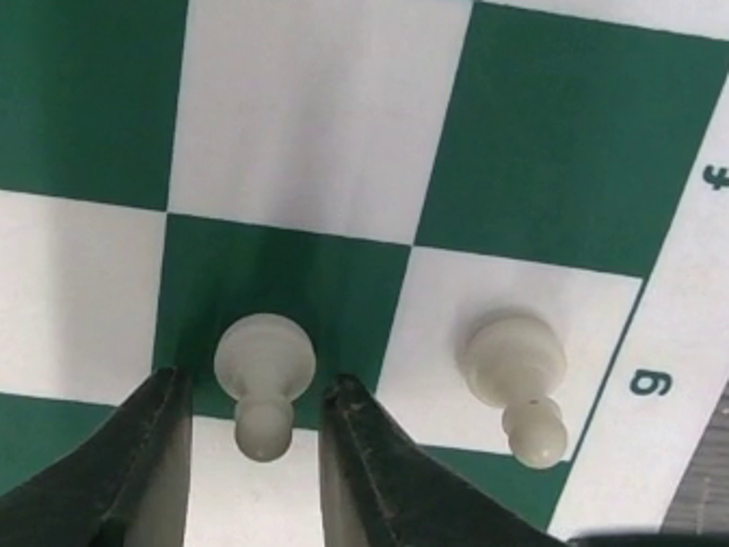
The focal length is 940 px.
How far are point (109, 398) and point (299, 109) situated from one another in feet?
0.194

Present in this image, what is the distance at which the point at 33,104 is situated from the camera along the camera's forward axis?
12.6 centimetres

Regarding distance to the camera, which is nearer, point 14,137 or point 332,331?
point 14,137

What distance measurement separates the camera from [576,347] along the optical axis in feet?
0.507

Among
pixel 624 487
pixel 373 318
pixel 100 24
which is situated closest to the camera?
pixel 100 24

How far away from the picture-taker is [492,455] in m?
0.165

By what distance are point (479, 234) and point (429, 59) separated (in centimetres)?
2.8

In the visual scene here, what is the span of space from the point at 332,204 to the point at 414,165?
0.013m

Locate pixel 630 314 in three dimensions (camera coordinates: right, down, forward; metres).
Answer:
(0.041, 0.007, 0.153)

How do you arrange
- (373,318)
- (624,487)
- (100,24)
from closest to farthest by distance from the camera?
(100,24)
(373,318)
(624,487)

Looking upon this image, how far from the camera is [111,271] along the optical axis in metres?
0.140

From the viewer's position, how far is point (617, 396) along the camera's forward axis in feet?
0.526

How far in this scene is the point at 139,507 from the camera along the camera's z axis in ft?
0.291

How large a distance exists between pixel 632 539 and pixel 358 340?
0.378 feet

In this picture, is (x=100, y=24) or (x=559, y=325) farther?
(x=559, y=325)

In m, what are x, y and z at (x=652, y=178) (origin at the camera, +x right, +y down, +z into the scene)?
(0.041, -0.014, 0.141)

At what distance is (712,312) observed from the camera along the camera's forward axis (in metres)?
0.154

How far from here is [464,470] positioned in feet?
0.544

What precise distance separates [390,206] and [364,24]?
0.089ft

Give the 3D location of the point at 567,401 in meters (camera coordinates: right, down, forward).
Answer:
(0.033, 0.021, 0.160)

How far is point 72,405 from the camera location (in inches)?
5.98

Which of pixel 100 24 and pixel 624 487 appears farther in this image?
pixel 624 487

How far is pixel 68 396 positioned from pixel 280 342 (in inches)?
1.50
